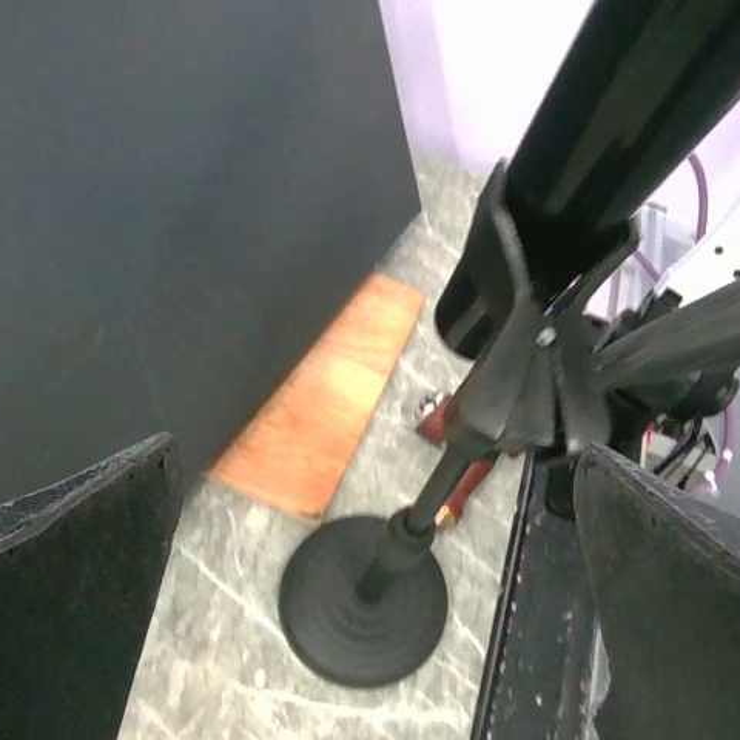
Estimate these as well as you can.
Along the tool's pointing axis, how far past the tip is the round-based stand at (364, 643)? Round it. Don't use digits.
five centimetres
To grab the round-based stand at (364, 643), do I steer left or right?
left
